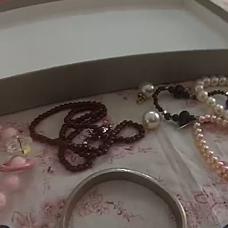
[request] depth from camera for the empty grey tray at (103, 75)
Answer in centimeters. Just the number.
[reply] 19.7
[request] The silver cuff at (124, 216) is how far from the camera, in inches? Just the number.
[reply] 5.3
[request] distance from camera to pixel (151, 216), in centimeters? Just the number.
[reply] 13.5
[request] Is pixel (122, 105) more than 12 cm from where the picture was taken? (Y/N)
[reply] Y
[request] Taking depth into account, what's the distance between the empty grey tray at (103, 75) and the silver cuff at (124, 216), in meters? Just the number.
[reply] 0.107
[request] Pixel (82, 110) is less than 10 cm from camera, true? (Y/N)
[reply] N
